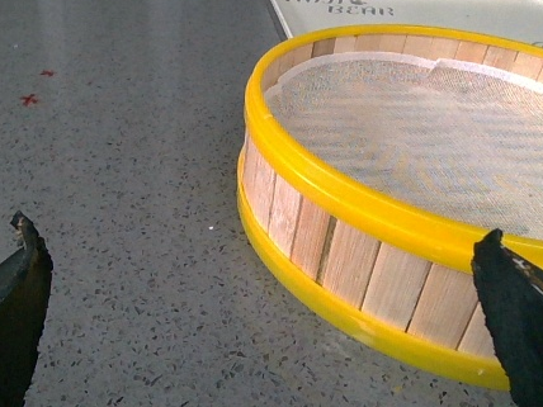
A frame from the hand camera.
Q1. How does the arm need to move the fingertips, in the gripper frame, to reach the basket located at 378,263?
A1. About 5 centimeters to the right, 6 centimeters down and 6 centimeters forward.

